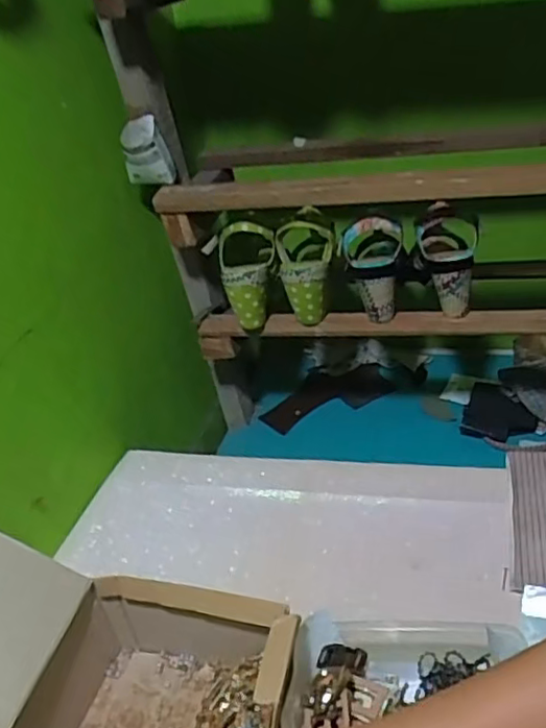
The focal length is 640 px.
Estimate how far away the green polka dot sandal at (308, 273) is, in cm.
86.1
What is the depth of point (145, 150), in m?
0.802
